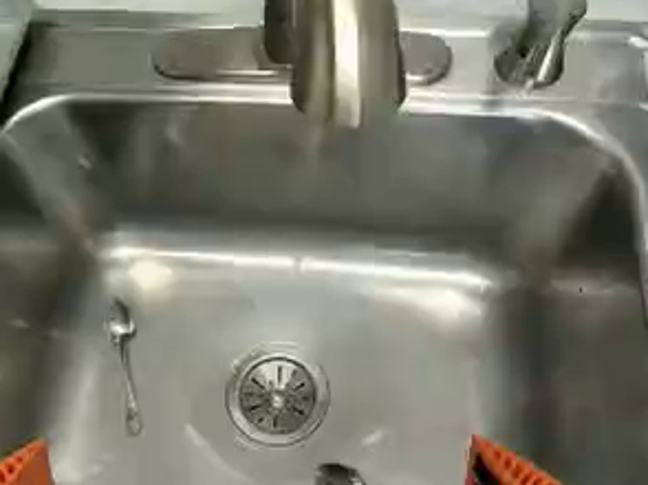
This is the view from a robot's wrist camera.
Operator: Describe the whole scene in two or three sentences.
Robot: The camera looks down into a shiny metal sink with a round drain in its floor and a faucet at the back. A small metal spoon lies on the left side of the basin, and part of another shiny metal object shows at the bottom edge. The tips of a gripper are visible in the two lower corners.
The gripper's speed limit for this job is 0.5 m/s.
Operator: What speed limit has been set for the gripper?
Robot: The gripper's speed limit is set to 0.5 m/s.
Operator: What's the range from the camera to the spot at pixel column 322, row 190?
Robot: 564mm.
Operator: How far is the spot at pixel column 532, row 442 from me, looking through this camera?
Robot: 499mm.
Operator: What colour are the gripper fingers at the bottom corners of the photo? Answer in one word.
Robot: Orange
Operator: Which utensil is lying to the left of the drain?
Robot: A spoon is lying to the left of the drain.
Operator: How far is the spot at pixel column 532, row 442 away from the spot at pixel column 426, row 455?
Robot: 100mm.
